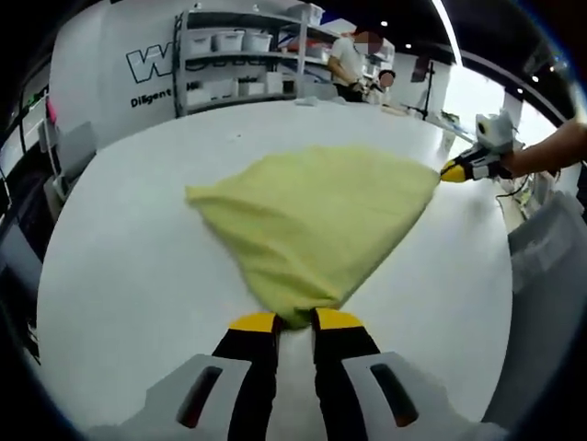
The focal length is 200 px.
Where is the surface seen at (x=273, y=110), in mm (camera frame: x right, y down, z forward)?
(-84, -455, 721)

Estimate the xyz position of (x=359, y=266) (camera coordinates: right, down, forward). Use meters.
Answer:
(0.054, 0.038, 0.152)

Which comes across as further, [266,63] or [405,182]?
[266,63]

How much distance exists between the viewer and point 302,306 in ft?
0.376

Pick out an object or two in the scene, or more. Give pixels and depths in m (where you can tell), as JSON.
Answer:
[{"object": "table stand shelves", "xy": [243, 54]}, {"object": "person", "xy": [351, 63], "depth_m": 1.299}, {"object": "white table", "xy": [137, 239], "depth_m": 0.164}, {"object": "yellow cloth", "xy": [317, 226], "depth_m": 0.181}]

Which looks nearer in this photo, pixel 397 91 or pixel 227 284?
pixel 227 284

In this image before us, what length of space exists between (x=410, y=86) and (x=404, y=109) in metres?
3.544

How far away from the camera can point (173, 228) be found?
18.1 centimetres

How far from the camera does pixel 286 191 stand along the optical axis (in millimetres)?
223

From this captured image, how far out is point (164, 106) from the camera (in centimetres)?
169.2

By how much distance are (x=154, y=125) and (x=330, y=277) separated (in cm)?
263.4

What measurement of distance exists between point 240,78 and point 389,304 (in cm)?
300.5

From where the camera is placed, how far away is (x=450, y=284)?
13.7cm

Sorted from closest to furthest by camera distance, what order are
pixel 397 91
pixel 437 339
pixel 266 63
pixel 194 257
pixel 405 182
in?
pixel 437 339, pixel 194 257, pixel 405 182, pixel 266 63, pixel 397 91

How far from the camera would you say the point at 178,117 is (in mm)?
1897

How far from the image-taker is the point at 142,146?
0.423 m

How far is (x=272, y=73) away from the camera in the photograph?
1.937m

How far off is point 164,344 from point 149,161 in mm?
386
